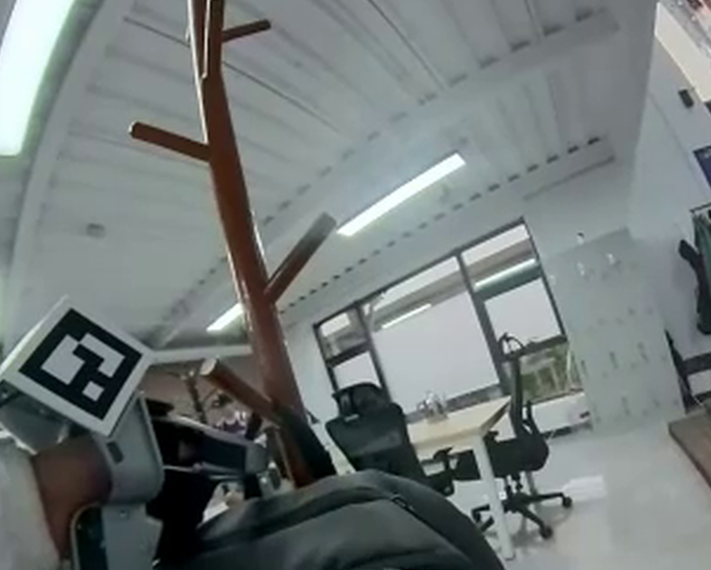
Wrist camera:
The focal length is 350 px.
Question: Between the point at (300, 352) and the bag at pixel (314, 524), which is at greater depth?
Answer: The point at (300, 352).

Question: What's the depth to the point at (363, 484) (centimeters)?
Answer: 21.0 centimeters.

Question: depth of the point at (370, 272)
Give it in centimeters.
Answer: 491.8 centimeters.

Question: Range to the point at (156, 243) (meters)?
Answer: 3.027 meters.

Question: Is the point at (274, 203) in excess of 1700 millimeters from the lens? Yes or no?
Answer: Yes.

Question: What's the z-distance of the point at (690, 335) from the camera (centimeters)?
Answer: 260.3 centimeters.

